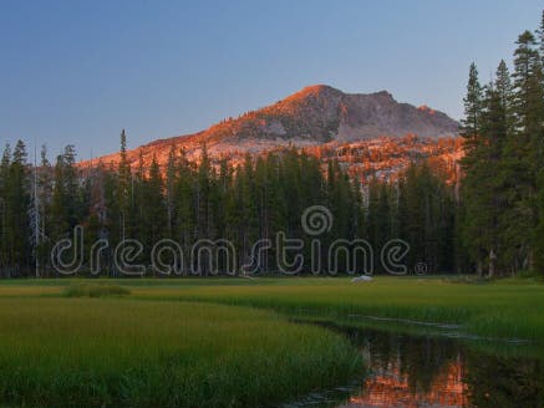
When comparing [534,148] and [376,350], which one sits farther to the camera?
[534,148]

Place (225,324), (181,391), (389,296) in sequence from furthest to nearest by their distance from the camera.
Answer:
(389,296)
(225,324)
(181,391)

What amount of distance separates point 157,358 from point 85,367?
1684 millimetres

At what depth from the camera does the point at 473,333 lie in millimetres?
24797

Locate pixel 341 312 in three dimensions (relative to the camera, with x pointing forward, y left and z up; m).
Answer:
(32.72, -3.83, -6.09)

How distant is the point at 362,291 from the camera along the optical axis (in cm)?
4088

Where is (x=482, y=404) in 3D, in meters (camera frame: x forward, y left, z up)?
(13.83, -4.90, -4.72)

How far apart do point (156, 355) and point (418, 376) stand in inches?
307

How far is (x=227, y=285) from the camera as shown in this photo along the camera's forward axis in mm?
56126

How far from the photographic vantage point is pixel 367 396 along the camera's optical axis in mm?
14483

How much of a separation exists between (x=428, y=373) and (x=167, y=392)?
28.6 ft

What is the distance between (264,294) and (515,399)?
2702 centimetres

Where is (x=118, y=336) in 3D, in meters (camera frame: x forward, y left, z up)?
(16.68, 4.45, -3.85)

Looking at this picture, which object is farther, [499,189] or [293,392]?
[499,189]

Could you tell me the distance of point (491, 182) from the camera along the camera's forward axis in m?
57.1

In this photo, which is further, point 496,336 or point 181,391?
point 496,336

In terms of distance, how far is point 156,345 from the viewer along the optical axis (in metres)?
15.3

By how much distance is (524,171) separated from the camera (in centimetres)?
5517

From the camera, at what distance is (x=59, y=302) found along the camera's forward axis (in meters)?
30.6

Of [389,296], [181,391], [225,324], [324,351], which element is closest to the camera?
[181,391]

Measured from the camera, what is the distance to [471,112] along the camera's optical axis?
64818 mm

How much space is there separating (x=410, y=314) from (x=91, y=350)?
1988 centimetres

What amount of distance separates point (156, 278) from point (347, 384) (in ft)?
204
